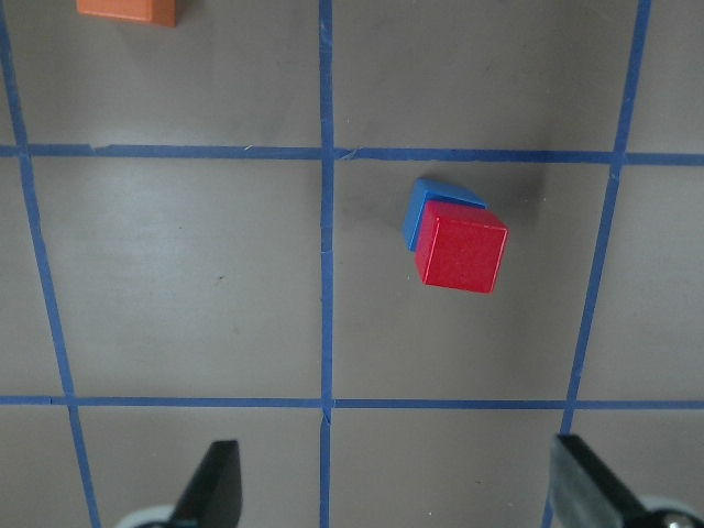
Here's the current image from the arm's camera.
[request] in gripper-cam coordinates, is the red block at 463,239 an up move or a down move?
1. up 2. down
[reply] 1
[request] Distance from the jaw tips to the blue block at 426,189 along the approach axis?
1. 36.0 cm 2. 23.1 cm
[reply] 2
[request] If the hand keeps moving straight where it points, how far until the fingertips are level with the red block at 463,239?
1. 38.0 cm 2. 4.5 cm 3. 9.2 cm 4. 18.7 cm
[reply] 4
